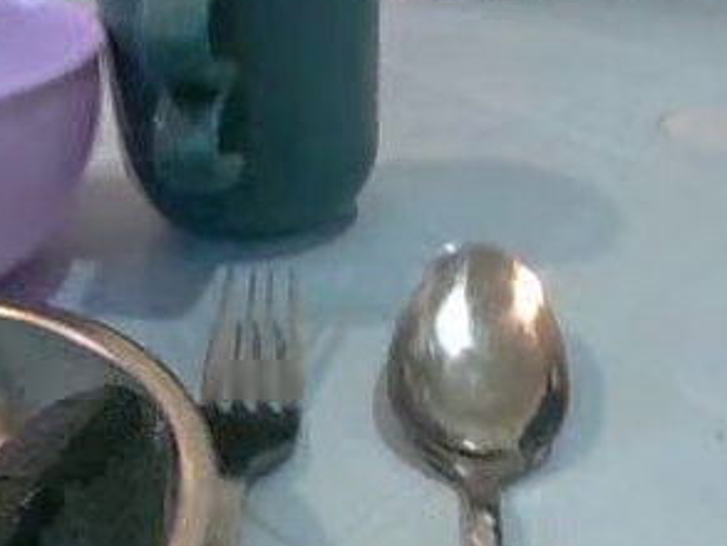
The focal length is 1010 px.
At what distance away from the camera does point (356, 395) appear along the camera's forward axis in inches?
8.70

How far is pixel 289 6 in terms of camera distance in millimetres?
253

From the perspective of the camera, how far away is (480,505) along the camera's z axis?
18.7 cm

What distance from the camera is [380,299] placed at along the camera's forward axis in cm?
25.5

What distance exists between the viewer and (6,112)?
0.734ft

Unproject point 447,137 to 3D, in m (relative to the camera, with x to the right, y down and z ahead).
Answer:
(0.030, -0.048, 0.364)

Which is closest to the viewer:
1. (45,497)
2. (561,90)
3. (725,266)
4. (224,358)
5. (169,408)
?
(45,497)

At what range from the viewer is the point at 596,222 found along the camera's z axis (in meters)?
0.297

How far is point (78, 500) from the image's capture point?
7.6cm

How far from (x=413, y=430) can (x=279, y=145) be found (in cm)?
10.0

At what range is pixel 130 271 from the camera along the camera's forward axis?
0.928 feet

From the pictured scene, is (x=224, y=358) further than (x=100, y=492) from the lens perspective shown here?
Yes

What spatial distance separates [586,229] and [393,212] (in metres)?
0.057

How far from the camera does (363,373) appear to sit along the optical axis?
0.228m

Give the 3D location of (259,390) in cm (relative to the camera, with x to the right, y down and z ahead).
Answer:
(-2.3, 2.6, 21.8)

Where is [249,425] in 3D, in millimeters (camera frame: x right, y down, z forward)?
(-24, 32, 209)

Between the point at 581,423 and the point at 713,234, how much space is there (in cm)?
10.8

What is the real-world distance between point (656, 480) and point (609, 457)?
0.011m

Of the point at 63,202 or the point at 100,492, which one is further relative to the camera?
the point at 63,202

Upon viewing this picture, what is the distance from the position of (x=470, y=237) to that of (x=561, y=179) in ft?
0.185

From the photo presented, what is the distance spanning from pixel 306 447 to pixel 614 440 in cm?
6.4

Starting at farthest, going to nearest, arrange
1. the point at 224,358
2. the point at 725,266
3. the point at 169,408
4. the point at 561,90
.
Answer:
the point at 561,90 > the point at 725,266 > the point at 224,358 > the point at 169,408

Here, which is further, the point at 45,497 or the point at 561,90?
the point at 561,90
